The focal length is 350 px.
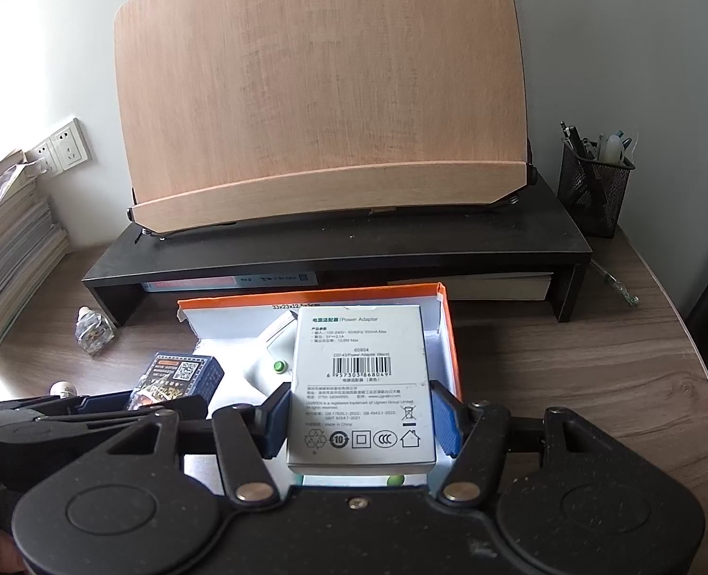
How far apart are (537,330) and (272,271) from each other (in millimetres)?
222

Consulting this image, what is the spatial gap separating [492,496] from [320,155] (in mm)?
280

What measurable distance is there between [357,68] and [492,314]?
0.235 meters

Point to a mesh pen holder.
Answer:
[594,186]

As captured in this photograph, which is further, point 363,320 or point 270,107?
point 270,107

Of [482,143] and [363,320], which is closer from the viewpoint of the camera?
[363,320]

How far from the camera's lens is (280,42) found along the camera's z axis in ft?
0.794

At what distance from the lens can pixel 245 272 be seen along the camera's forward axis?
0.278m

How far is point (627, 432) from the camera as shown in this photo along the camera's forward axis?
0.183 meters

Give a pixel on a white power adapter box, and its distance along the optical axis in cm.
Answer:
(361, 366), 13.3 cm

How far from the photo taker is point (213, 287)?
37.2 cm

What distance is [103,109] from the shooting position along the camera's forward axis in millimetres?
388

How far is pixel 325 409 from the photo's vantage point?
0.122 metres

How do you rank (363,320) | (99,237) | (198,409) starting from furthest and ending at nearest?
(99,237), (198,409), (363,320)

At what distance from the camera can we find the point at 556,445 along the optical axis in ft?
0.215

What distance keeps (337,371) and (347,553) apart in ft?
0.298

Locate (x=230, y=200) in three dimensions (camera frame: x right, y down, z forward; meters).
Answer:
(-0.110, -0.079, 0.298)

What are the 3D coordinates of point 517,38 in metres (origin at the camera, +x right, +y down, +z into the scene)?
(0.129, -0.202, 0.211)

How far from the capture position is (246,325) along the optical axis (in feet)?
0.968
